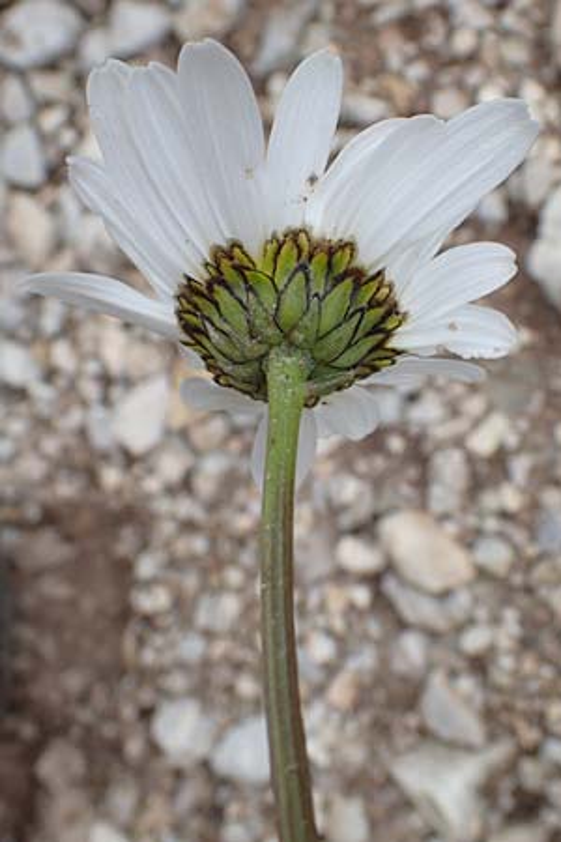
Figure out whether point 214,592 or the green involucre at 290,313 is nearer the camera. the green involucre at 290,313
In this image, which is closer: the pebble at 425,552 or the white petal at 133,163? the white petal
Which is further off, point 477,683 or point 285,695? point 477,683
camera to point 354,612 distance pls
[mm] 256 millimeters
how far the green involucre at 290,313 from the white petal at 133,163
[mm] 16 millimeters
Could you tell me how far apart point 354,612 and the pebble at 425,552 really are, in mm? 12 millimeters
